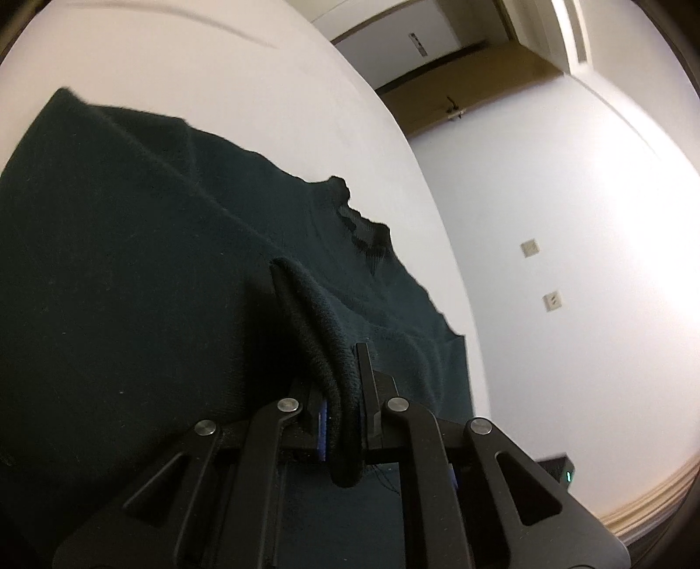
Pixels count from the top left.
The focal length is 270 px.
> Estimate, in the real 3D scene, the distance from point (505, 111) to point (267, 137). (Unit: cm) Number only.
252.3
> Point (386, 205) — depth? (Unit: cm) Number only.
45.0
> How far is it from point (222, 332) over to point (502, 233)? (Unit: cm) Number only.
187.7
> What is the distance between the camera and point (505, 111)? (Unit: cm) Number only.
170.7
